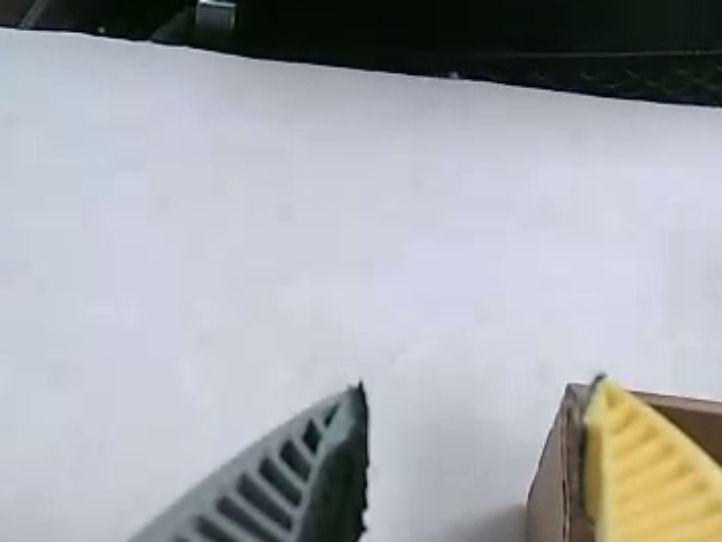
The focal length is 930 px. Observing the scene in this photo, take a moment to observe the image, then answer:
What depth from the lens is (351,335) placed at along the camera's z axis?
12.56 inches

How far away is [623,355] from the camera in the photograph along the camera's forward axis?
324mm

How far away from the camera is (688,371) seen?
322mm

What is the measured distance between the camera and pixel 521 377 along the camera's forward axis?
1.028ft

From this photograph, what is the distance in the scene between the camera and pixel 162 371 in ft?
0.999

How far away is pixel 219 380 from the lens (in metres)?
0.305
